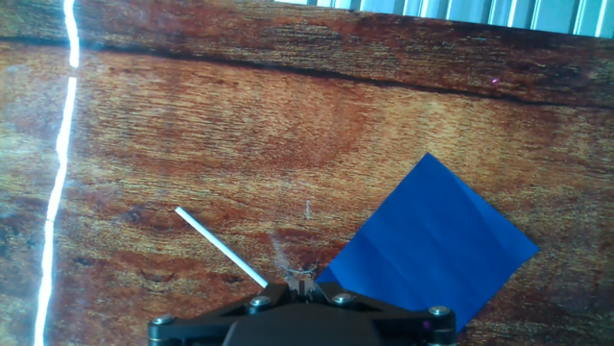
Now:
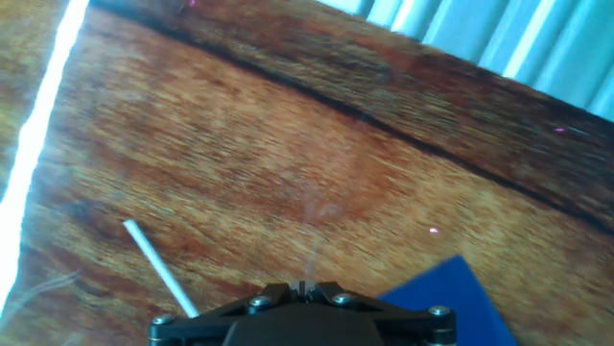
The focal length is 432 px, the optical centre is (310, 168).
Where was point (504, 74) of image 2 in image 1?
[421, 14]
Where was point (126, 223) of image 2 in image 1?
[176, 211]
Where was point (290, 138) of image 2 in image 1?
[283, 107]
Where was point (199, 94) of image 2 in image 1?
[207, 95]
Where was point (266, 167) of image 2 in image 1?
[271, 134]
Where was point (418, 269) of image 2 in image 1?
[403, 174]
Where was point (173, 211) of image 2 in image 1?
[209, 191]
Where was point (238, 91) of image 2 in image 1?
[236, 84]
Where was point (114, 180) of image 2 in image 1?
[157, 180]
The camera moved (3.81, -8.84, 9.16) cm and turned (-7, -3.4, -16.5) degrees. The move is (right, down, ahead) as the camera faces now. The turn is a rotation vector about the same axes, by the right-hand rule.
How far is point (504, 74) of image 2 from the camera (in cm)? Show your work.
In image 1: (421, 14)
Lens distortion: small
Without the rotation = (421, 14) rotated by (7, 3.4, 16.5) degrees = (505, -6)
Disparity in y = -6 - 74 = -80 px
Pixels from centre = -6 - 168 = -174 px
Depth = (focal length * move down - pixels from centre * move ahead) / disparity = (432 * (-8.84) - (-174) * 9.16) / (-80) = (-3818.88 - (-1593.84)) / (-80) = -2225.04 / (-80) = 27.8 cm
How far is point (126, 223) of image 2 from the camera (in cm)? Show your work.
In image 1: (176, 211)
Lens distortion: small
Without the rotation = (176, 211) rotated by (7, 3.4, 16.5) degrees = (204, 123)
Disparity in y = 123 - 223 = -100 px
Pixels from centre = 123 - 168 = -45 px
Depth = (focal length * move down - pixels from centre * move ahead) / disparity = (432 * (-8.84) - (-45) * 9.16) / (-100) = (-3818.88 - (-412.2)) / (-100) = -3406.68 / (-100) = 34.1 cm
